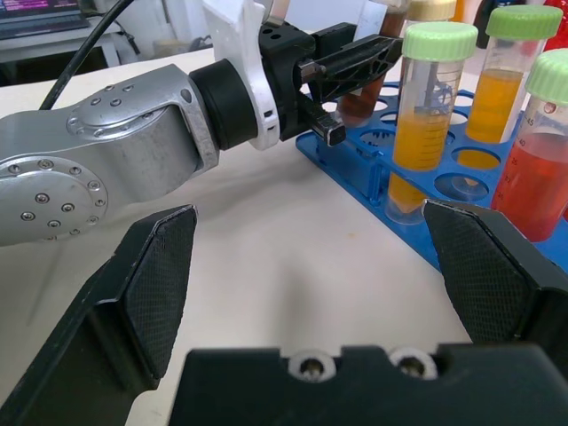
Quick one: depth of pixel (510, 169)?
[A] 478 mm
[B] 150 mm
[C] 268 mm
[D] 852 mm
[B]

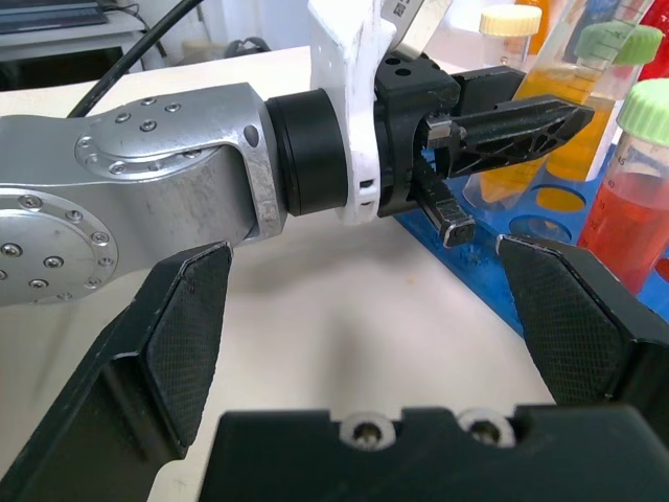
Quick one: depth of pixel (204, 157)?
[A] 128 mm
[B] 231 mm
[A]

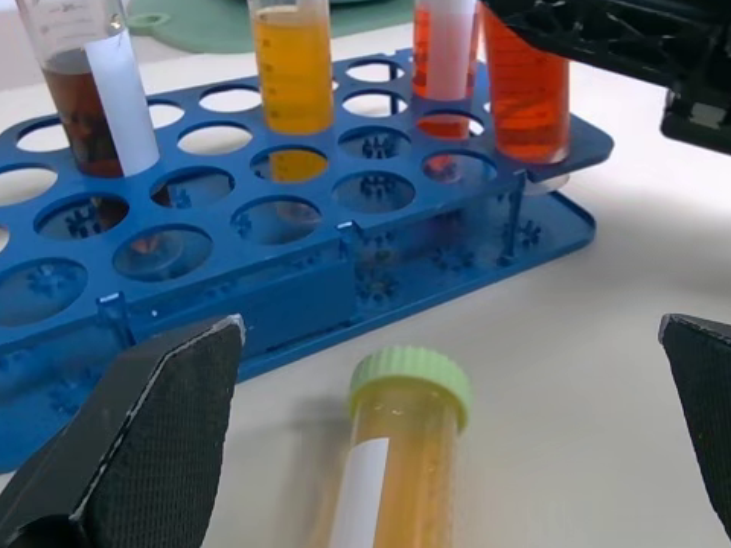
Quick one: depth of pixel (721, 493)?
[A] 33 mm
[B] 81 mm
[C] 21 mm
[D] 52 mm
[B]

